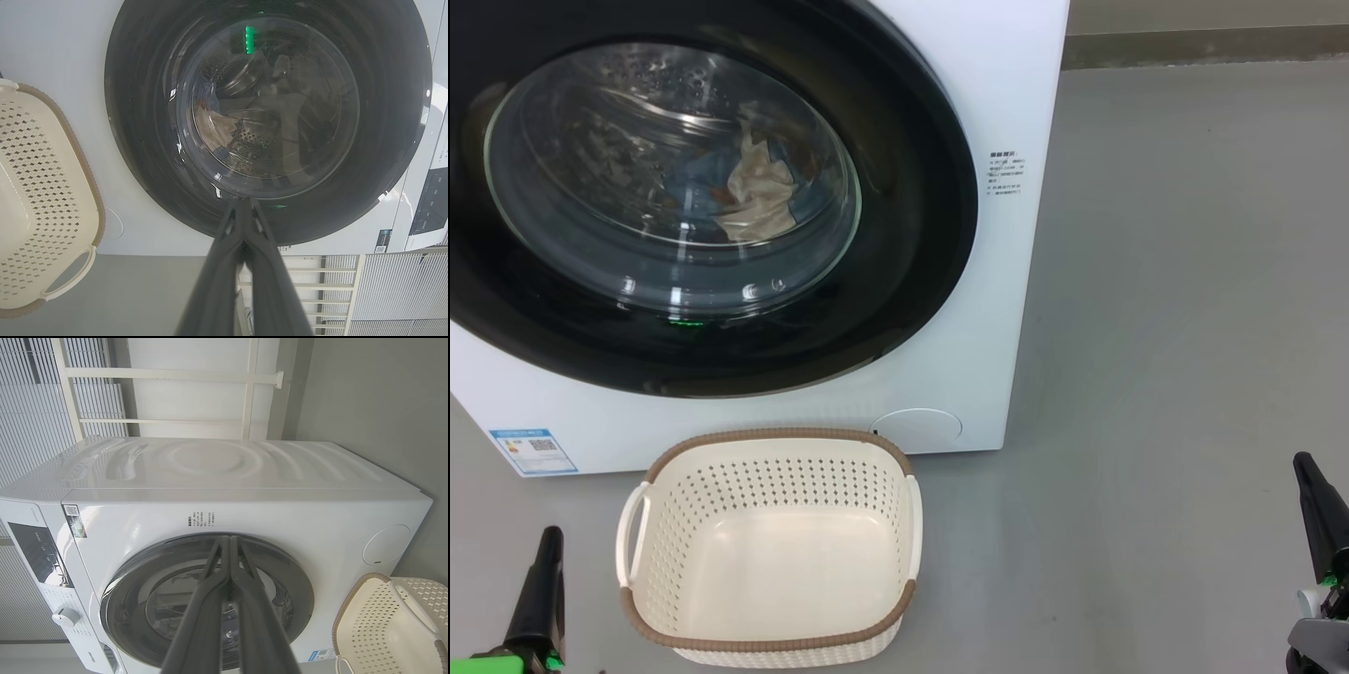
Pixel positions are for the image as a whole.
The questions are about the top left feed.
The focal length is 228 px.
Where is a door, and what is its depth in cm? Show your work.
Position in the image: (138, 140)
Opposite edges: (110, 122), (419, 122)
Apparent size = 419 - 110 = 309 px
Physical size ≈ 47.6 cm
Distance = focal length × physical size / apparent size = 228 × 47.6 / 309 = 35.1 cm
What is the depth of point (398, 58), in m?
0.296
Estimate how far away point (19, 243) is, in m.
0.398
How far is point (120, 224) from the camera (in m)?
0.503
